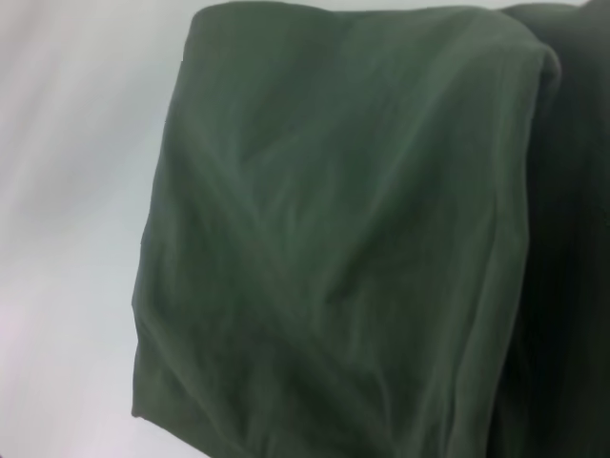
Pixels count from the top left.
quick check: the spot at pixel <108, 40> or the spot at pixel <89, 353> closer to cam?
The spot at pixel <89, 353>.
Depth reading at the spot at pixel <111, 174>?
~40.9 cm.
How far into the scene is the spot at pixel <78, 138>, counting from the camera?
~44.1 cm.
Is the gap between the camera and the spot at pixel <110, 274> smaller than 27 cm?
Nope.
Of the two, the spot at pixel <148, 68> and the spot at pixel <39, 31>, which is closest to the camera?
The spot at pixel <148, 68>.
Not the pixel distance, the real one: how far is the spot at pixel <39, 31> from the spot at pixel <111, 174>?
~19.9 cm.
